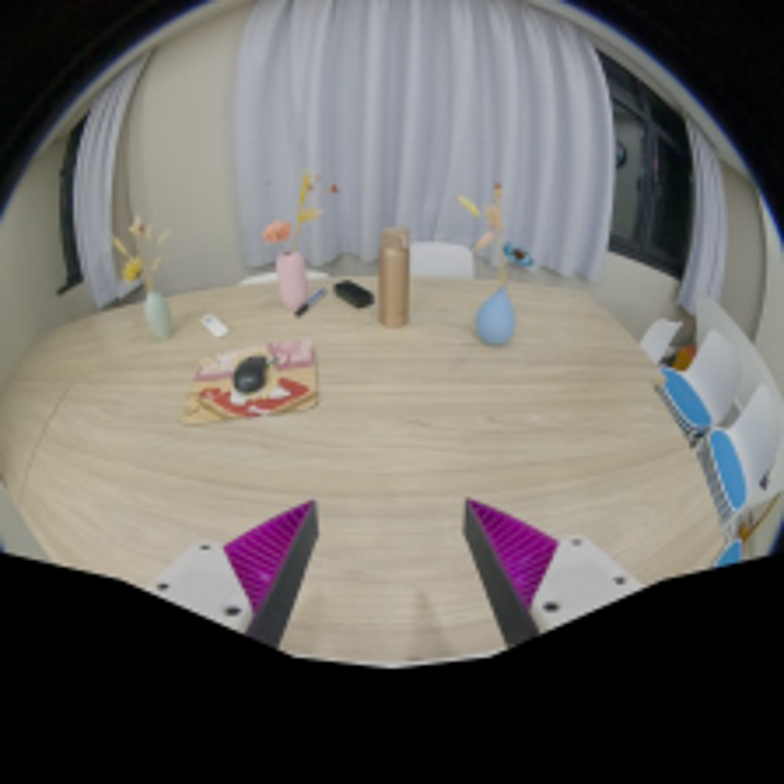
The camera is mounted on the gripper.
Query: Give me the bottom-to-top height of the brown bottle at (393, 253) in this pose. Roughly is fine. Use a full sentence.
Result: As it sits, the brown bottle at (393, 253) is 21 cm tall.
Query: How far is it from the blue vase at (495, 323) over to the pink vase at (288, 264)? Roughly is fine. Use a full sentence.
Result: The blue vase at (495, 323) and the pink vase at (288, 264) sit about 48 cm from each other.
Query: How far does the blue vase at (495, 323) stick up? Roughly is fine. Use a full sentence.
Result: As it sits, the blue vase at (495, 323) is 12 cm tall.
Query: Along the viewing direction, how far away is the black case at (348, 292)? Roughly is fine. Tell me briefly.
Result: The depth of the black case at (348, 292) is 74 cm.
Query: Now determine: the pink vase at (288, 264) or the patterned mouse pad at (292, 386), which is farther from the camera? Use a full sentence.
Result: Of the pink vase at (288, 264) and the patterned mouse pad at (292, 386), the camera is farther from the pink vase.
